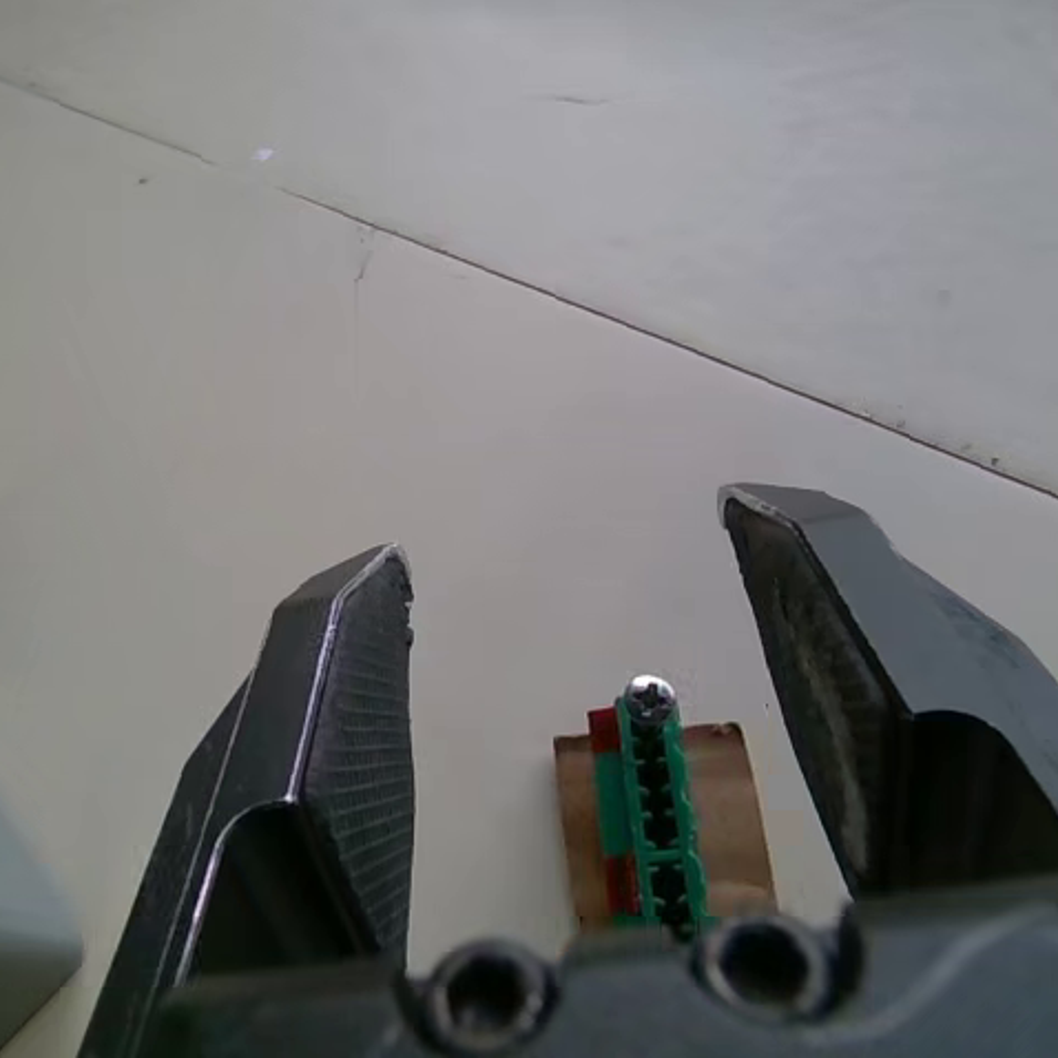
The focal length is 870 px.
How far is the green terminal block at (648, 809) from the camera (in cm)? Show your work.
Real size: about 1.1 cm
Edges: (599, 816), (689, 804)
Size in the image = sqrt((689 - 599)^2 + (816 - 804)^2) = 91 px
Distance = focal length * real size / size in the image = 870 * 1.1 / 91 = 10.5 cm
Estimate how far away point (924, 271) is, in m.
0.160
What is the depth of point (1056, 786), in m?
0.057
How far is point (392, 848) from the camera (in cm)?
8.5
